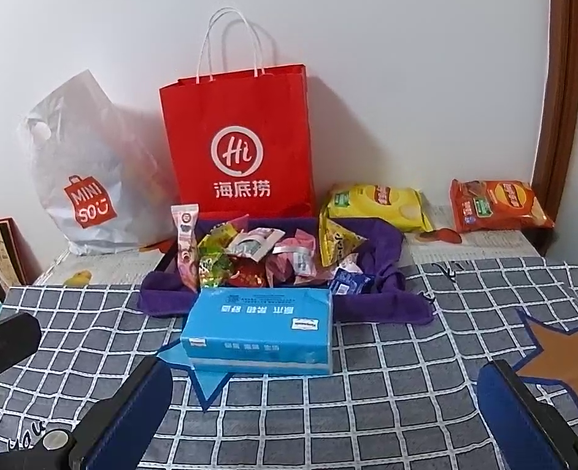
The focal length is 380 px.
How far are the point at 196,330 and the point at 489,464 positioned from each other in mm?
314

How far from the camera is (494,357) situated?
0.36m

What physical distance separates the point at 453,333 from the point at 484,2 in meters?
0.55

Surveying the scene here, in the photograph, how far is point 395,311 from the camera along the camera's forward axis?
0.43 m

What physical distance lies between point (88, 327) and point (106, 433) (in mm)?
471

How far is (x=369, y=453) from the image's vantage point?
0.947 ft

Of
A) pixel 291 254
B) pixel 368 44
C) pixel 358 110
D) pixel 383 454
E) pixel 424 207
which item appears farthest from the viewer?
pixel 424 207

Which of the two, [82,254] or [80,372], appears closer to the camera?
[80,372]

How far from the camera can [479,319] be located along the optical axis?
1.371 feet

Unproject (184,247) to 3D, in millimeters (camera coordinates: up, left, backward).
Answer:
(-16, 141, -499)

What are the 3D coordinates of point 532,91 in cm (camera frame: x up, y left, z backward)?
(28.2, -45.1, -57.2)

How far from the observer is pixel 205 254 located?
20.01 inches

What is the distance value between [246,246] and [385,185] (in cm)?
33.9

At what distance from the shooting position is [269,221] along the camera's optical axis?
2.058 ft

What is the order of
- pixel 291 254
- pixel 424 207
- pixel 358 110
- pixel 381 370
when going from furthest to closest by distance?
pixel 424 207 → pixel 358 110 → pixel 291 254 → pixel 381 370

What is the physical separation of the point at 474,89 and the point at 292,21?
342 mm

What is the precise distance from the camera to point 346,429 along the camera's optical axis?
318mm

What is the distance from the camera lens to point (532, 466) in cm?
6.4

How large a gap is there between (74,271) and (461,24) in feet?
2.63

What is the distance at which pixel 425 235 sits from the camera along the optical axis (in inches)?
24.13

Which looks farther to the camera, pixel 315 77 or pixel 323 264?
pixel 315 77

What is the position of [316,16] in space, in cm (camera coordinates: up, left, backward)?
(36.2, -3.8, -55.4)
